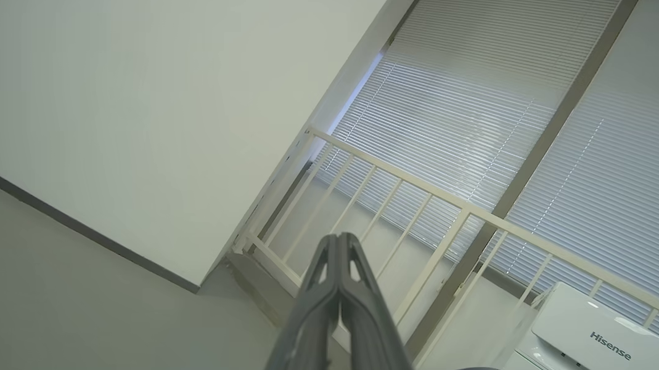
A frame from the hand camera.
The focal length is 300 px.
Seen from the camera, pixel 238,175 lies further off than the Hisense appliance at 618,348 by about 75.7 cm.
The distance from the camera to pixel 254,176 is 114.2 cm.
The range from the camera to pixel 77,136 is 104.2 cm.
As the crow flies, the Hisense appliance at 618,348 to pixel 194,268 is 120.0 cm.
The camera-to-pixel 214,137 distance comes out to 110.4 cm.
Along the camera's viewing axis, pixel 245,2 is 105.8 cm out.
